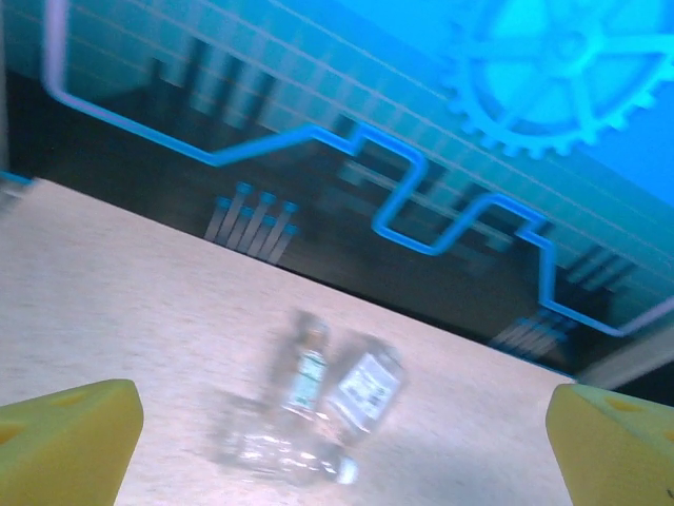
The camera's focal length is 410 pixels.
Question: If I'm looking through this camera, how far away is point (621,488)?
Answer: 0.069 m

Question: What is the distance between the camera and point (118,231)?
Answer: 0.600 m

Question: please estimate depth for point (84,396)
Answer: 0.081 m

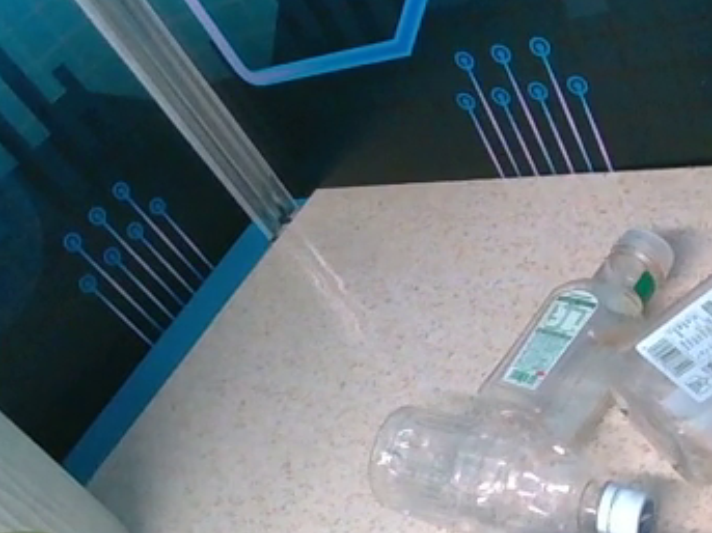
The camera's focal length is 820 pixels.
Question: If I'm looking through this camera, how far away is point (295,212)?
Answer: 0.964 m

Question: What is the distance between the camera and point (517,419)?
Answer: 0.464 m

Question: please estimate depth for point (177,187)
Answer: 0.899 m

